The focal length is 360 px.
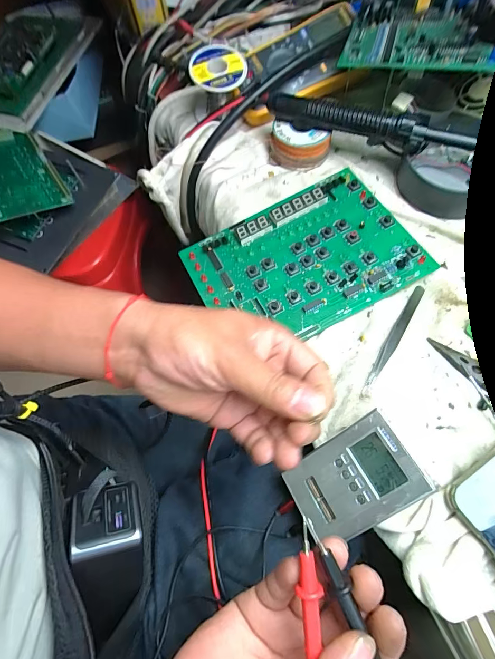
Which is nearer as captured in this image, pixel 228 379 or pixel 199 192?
pixel 228 379

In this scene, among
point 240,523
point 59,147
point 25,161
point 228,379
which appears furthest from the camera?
point 59,147

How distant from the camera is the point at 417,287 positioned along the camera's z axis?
0.353m

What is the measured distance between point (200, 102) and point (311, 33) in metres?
0.158

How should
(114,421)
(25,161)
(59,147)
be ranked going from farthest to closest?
(59,147), (25,161), (114,421)

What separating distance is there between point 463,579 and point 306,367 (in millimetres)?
190

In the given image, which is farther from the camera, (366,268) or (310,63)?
(310,63)

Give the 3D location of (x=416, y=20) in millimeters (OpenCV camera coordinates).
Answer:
(186, -340, 390)

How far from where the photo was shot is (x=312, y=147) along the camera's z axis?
40.1cm

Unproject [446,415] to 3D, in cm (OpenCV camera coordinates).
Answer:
(16.7, 7.2, 29.9)

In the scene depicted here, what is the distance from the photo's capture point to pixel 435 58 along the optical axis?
339mm

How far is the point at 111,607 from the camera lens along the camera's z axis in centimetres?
27.5

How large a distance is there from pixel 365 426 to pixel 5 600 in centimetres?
26.4

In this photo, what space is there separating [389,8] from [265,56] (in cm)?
14.6

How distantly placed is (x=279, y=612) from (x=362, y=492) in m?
0.099

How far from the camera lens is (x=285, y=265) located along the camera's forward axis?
367mm

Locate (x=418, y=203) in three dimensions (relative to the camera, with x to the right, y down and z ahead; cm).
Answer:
(18.9, -13.9, 39.3)

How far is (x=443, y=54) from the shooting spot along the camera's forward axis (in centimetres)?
33.8

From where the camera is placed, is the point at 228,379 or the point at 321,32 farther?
the point at 321,32

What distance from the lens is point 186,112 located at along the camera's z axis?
474 millimetres

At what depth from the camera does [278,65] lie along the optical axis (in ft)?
1.401

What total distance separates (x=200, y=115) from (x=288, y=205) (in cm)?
18.7

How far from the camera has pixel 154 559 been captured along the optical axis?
1.051ft
